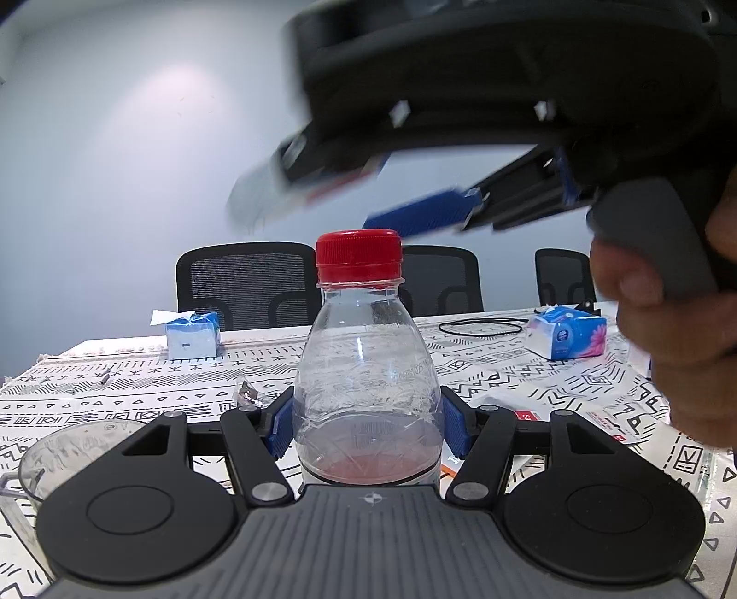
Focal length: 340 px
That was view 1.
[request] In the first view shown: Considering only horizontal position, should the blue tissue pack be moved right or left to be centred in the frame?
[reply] right
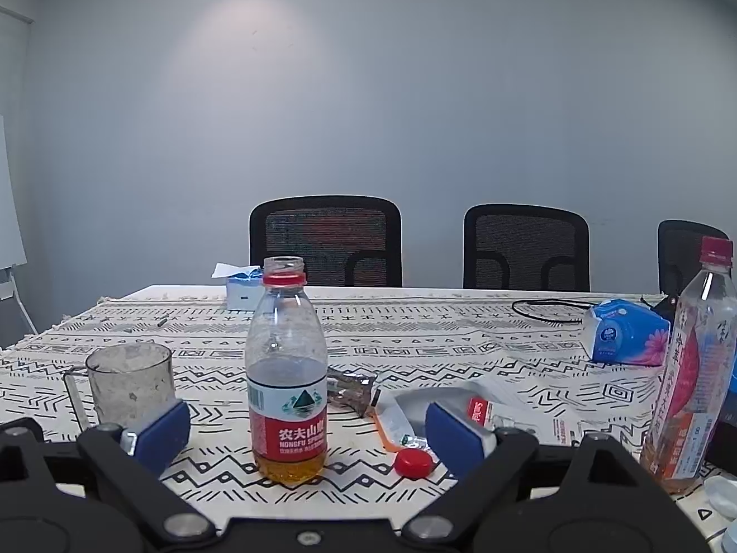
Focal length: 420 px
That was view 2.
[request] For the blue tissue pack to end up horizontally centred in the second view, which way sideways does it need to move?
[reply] left
